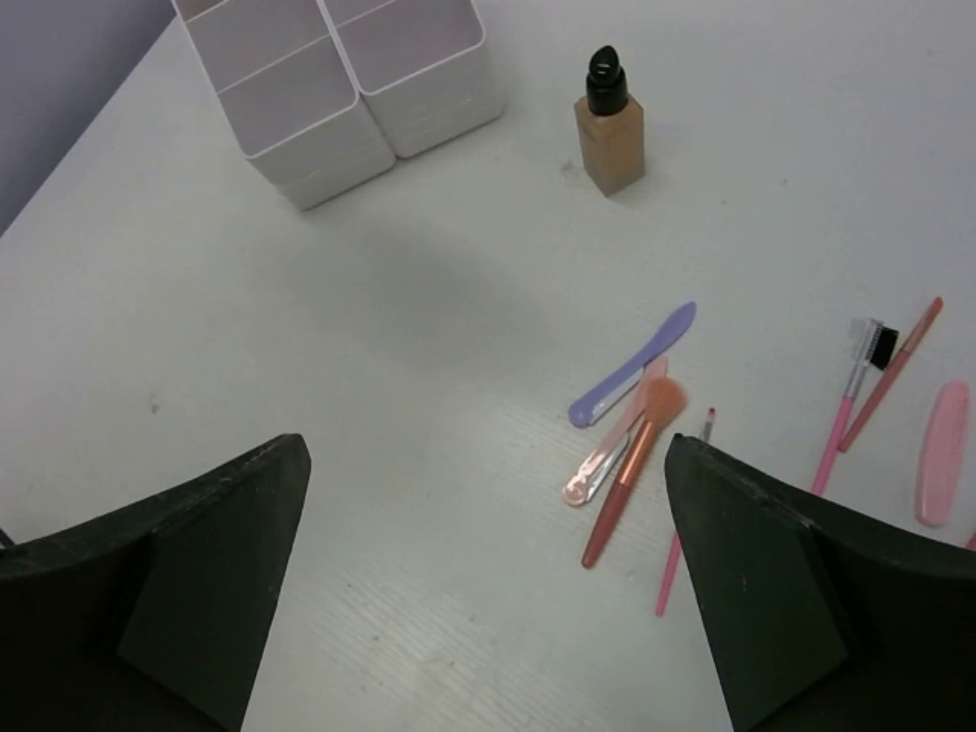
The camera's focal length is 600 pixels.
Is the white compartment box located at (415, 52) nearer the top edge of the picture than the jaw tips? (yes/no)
Yes.
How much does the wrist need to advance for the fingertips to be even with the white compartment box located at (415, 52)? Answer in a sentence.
Along where the gripper points, the separation between its tips and the white compartment box located at (415, 52) is 0.35 m.
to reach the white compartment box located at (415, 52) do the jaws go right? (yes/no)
no
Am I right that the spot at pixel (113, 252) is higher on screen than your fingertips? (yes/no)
Yes.
